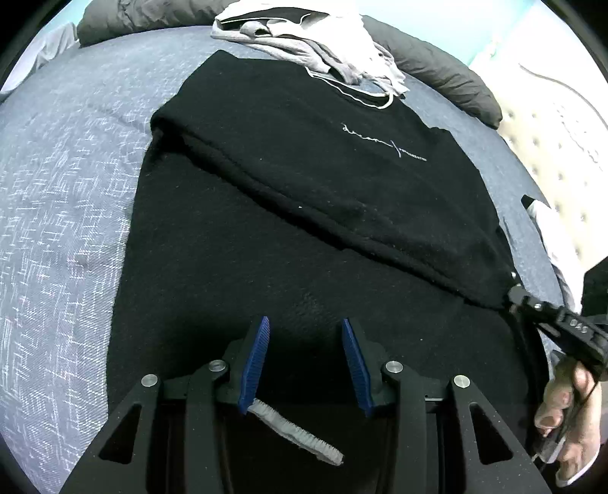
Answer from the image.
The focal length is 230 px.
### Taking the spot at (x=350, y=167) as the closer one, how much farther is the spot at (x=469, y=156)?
~20.0 centimeters

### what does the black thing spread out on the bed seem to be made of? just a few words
soft fabric, maybe cotton or fleece

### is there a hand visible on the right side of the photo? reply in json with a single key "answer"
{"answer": "yes"}

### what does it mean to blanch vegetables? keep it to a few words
boil briefly, then cool in ice water

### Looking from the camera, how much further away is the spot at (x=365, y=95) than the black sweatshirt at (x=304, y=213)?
~16.9 centimeters

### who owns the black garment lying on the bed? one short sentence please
i can't tell who owns it from the photo.

